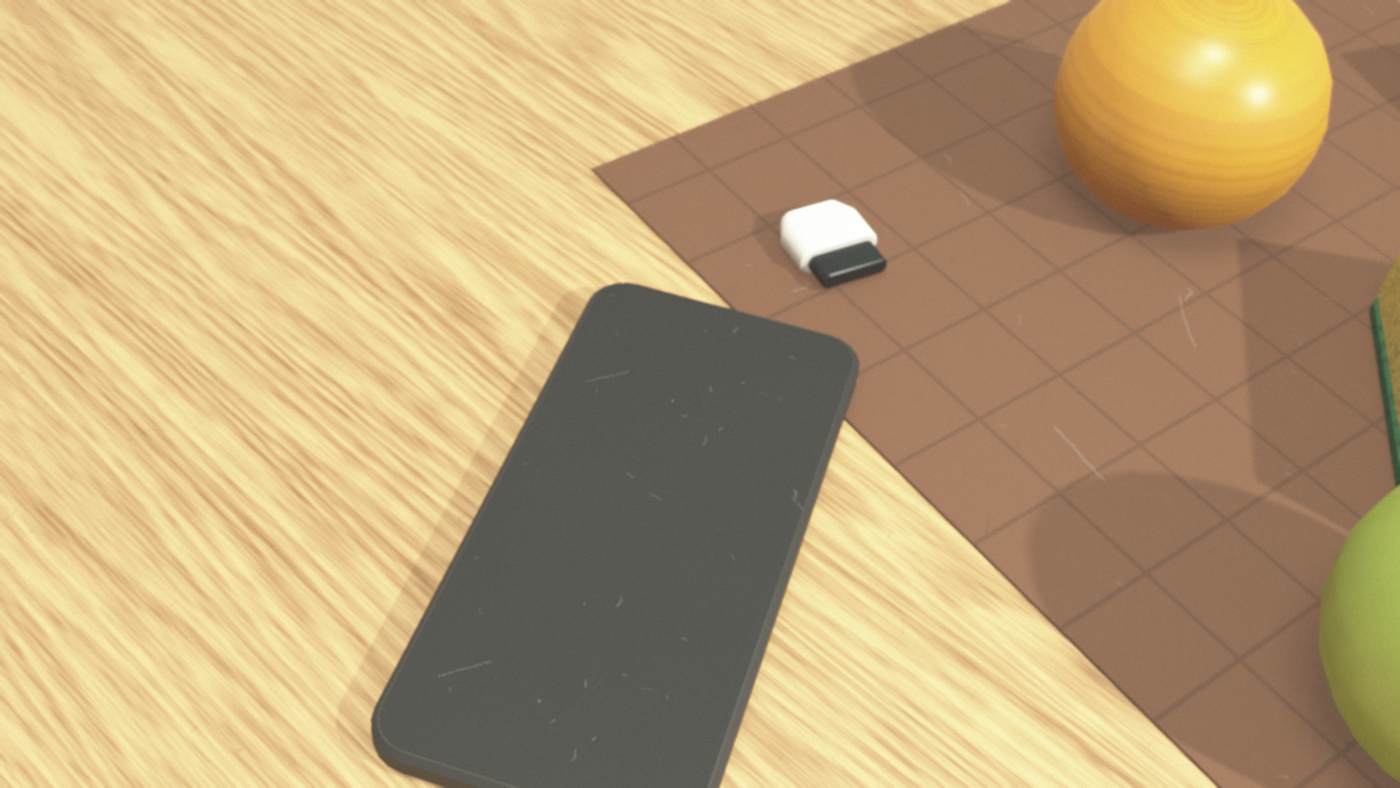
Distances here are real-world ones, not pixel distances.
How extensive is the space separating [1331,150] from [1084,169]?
108 mm

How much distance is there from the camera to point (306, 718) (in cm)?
36.0

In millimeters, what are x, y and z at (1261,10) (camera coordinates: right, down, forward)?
(157, -107, 451)

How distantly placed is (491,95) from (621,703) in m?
0.235

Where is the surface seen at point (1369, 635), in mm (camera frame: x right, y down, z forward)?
(140, 50, 337)

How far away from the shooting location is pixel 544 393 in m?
0.419

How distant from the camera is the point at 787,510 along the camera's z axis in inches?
15.68

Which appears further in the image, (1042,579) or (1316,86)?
(1316,86)

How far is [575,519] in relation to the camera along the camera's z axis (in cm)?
39.2

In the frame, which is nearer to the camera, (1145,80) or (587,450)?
(587,450)

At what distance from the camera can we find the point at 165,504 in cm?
39.8

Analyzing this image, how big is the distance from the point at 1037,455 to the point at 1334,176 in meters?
0.170

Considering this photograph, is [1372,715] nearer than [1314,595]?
Yes

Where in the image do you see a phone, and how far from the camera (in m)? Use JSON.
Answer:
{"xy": [625, 556], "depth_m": 0.385}

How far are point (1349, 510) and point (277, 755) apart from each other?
0.904 feet

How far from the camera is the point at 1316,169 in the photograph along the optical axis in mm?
520

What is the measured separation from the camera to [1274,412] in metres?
0.445

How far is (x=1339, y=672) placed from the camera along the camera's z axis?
1.142 ft
